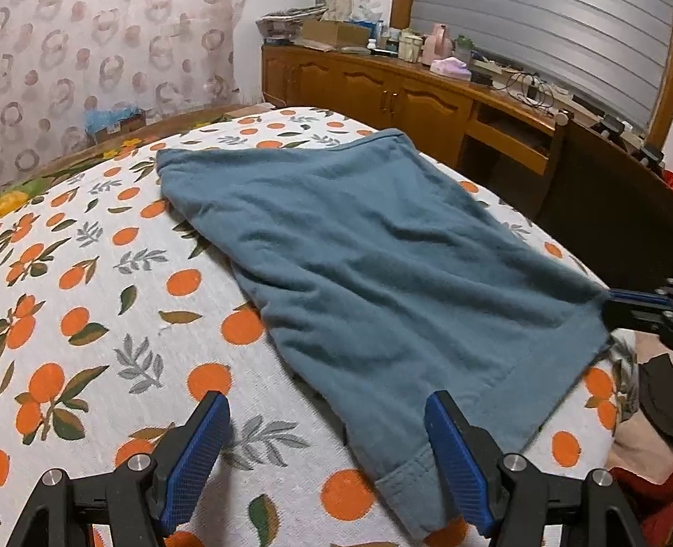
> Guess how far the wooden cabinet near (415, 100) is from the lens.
It's 47.3 inches away.
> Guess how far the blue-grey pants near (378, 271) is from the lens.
It's 6.7 inches away.
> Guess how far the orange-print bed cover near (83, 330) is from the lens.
It's 5.4 inches away.
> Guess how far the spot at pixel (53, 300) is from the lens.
It's 5.9 inches away.
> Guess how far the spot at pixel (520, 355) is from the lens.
It's 5.8 inches away.
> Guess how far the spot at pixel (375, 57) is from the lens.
It's 53.0 inches away.
